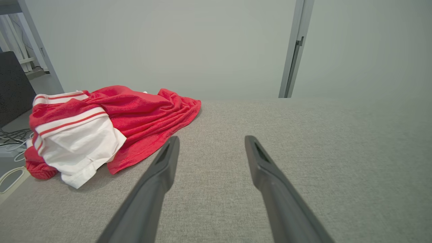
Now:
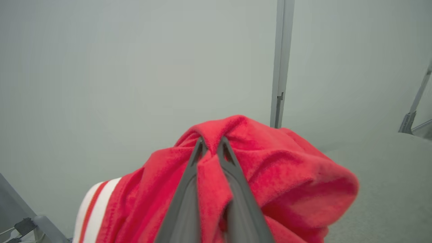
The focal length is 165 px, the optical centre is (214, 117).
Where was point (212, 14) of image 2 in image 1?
out of view
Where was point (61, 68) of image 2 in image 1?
out of view
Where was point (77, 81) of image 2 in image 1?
out of view
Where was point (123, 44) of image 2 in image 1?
out of view
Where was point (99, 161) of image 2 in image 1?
[137, 60]
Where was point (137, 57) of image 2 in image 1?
out of view
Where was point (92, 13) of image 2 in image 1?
out of view
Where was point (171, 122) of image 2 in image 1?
[198, 41]
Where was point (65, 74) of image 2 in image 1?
out of view
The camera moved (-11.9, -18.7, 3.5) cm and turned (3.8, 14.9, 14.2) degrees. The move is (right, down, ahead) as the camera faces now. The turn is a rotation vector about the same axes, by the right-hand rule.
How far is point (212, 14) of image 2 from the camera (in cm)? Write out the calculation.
In image 1: out of view, so can't triangulate
Estimated depth ≈ 38.5 cm
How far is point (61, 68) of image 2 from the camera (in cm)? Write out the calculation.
In image 1: out of view, so can't triangulate
Estimated depth ≈ 31.7 cm
